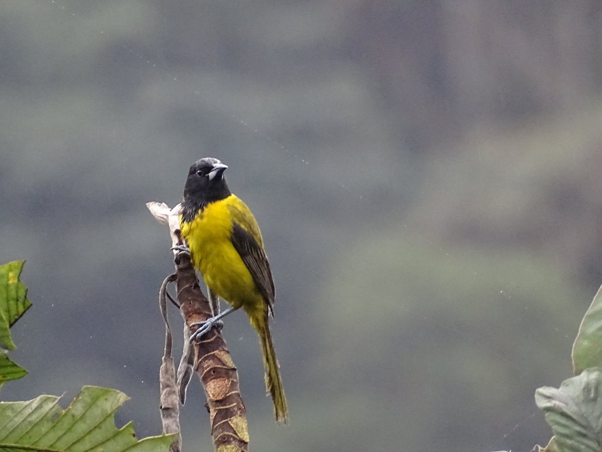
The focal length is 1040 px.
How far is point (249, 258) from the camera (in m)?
0.782
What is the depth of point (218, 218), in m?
0.776
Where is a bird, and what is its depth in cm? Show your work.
Pixel: (231, 260)
Endpoints: (196, 162), (286, 421)
Apparent size = sqrt((286 - 196)^2 + (421 - 162)^2) = 274 px
Physical size: about 20.5 cm
Distance = focal length * physical size / apparent size = 1040 * 20.5 / 274 = 77.8 cm
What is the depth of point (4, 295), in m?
0.463
